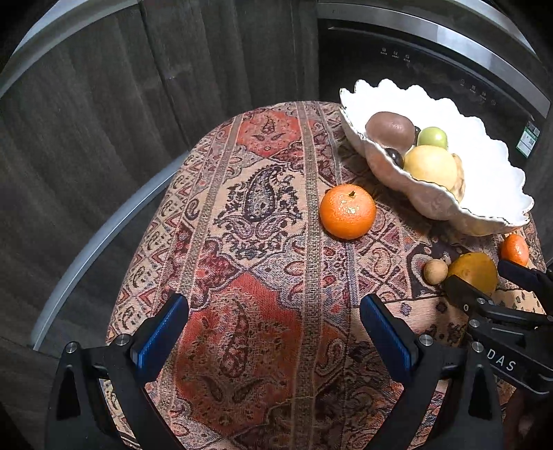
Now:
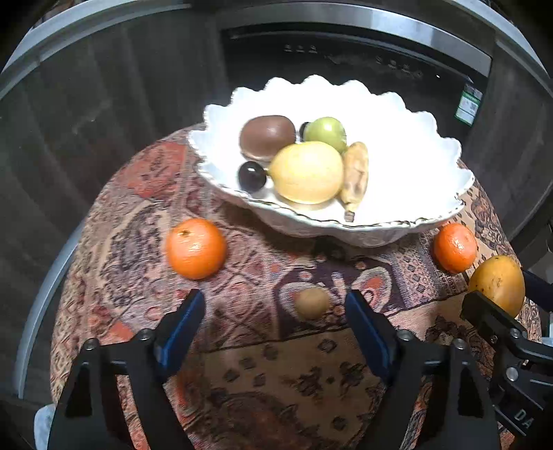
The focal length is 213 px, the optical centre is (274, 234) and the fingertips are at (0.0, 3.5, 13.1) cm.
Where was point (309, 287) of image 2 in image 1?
[431, 259]
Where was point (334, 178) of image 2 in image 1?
[452, 179]
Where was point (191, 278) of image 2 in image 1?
[342, 238]
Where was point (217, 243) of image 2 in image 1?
[373, 210]
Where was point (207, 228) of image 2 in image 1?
[366, 195]
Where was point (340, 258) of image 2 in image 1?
[446, 242]
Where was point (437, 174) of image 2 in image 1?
[505, 194]
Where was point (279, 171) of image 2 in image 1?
[416, 162]
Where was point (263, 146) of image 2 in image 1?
[393, 138]
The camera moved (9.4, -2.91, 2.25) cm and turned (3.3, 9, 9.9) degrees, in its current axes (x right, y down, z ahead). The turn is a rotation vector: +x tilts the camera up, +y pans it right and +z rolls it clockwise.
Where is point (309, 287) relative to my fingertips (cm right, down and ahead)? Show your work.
Same point in image 1: (431, 259)
Lens distortion: too large to triangulate
Depth by eye ≈ 15.4 cm
Right of the camera ≈ 2.7 cm
Down from the camera ≈ 3.9 cm
From the fingertips = (right, down, depth) − fingertips = (2.7, 3.9, 15.4) − (0.0, 3.5, 13.1) = (2.7, 0.4, 2.3) cm
Would closing now pinch that exact spot? no
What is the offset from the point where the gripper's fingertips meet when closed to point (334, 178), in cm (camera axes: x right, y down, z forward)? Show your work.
Same point in image 1: (452, 179)
Lens distortion: too large to triangulate
Depth by eye ≈ 16.0 cm
Right of the camera ≈ 4.8 cm
Down from the camera ≈ -4.5 cm
From the fingertips = (right, down, depth) − fingertips = (4.8, -4.5, 16.0) − (0.0, 3.5, 13.1) = (4.8, -8.0, 2.9) cm
Would closing now pinch that exact spot? no
